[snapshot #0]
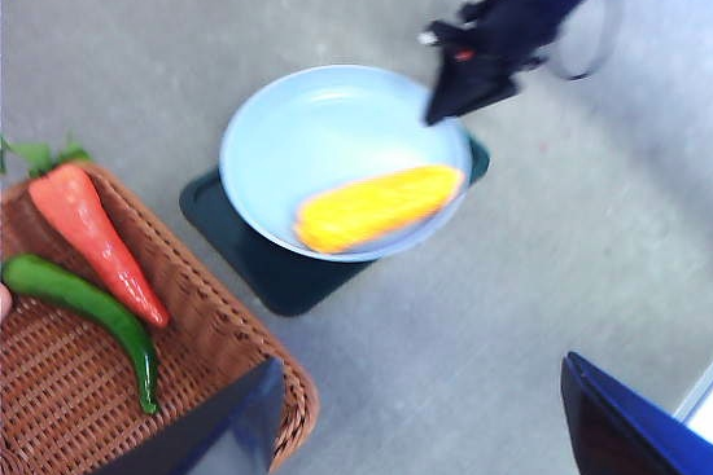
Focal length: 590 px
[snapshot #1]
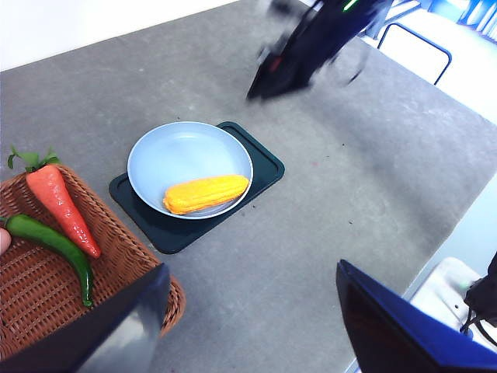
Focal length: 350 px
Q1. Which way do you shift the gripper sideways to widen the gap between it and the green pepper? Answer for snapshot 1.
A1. right

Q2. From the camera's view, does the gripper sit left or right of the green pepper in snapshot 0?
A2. right

